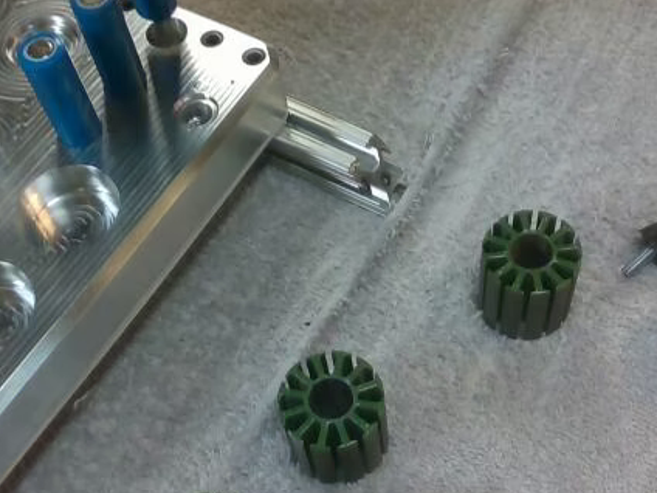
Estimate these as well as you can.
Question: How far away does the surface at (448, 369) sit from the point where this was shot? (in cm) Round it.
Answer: 37 centimeters.

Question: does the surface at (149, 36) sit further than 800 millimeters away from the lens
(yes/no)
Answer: No.

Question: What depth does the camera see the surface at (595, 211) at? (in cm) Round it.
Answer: 41 centimeters.

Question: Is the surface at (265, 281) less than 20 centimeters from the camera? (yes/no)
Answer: No.

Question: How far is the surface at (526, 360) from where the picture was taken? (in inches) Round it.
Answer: 15 inches.

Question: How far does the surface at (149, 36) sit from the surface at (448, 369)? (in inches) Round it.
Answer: 7 inches.

